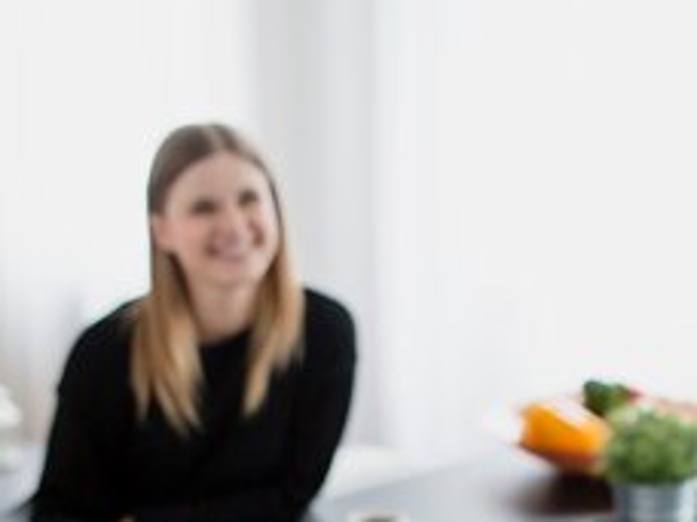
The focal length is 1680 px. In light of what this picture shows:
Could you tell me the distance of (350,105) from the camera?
4.61 m

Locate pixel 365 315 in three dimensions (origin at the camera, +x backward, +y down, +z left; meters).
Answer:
(-4.64, 0.15, -0.05)

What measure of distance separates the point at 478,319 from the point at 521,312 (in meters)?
0.14

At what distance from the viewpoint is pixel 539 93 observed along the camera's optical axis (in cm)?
412

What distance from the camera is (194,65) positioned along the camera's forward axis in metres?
5.05

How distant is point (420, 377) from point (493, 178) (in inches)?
23.9

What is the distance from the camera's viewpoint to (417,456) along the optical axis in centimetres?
452

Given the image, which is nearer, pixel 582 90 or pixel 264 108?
pixel 582 90

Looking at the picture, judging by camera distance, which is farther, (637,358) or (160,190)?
(637,358)

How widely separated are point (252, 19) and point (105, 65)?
2.11 feet

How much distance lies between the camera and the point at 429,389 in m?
4.49

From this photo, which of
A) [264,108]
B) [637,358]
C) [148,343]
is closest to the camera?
[148,343]

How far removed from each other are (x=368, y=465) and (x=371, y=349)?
0.39 meters

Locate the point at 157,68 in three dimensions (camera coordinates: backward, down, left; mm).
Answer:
(-5124, -574, 566)

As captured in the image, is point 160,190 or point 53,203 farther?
point 53,203

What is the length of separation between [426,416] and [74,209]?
5.07ft

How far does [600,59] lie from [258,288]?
4.88 ft

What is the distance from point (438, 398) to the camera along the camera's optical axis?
4.46 m

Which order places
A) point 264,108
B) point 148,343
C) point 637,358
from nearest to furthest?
point 148,343, point 637,358, point 264,108

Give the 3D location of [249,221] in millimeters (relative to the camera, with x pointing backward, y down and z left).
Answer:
(-2694, -63, 155)

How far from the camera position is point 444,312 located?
14.5ft

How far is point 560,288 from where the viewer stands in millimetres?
4163

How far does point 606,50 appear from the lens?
3.96m
